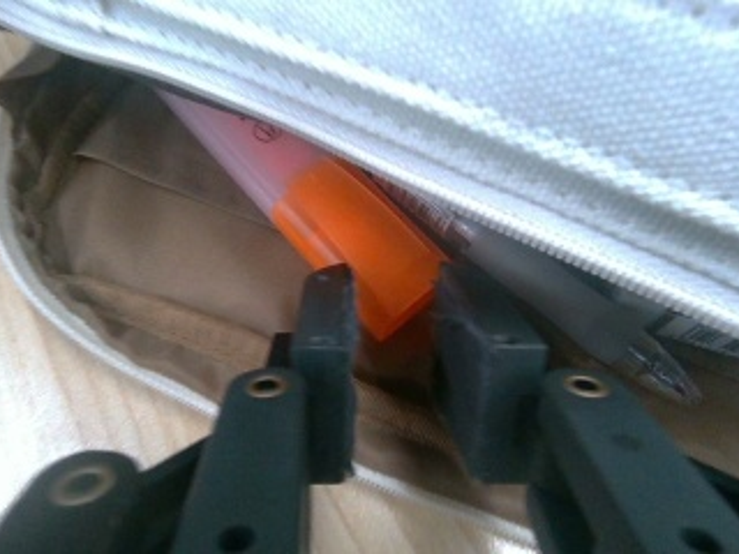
Of the grey pen at (566, 305) and the spot at pixel (645, 165), which one is farther from the camera?
A) the spot at pixel (645, 165)
B) the grey pen at (566, 305)
Answer:
B
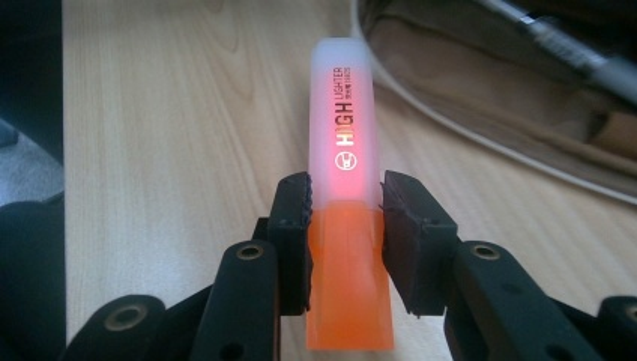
Of the spot at pixel (83, 17) and the spot at pixel (586, 283), which one is farther from the camera?
A) the spot at pixel (83, 17)
B) the spot at pixel (586, 283)
Answer:
A
